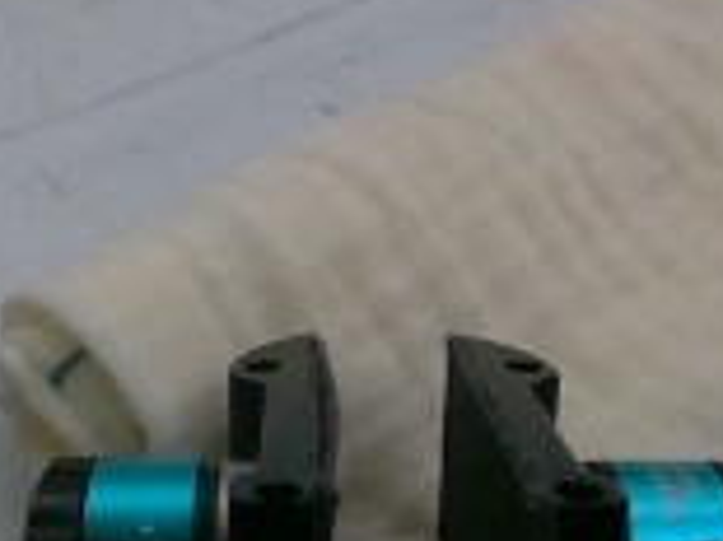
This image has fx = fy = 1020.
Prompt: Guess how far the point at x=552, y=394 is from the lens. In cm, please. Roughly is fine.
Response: About 10 centimetres.

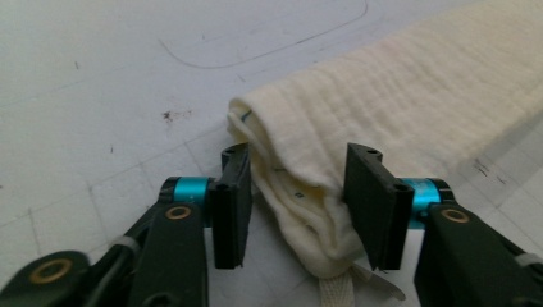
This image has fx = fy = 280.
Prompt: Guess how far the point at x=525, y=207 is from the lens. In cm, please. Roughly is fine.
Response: About 12 centimetres.

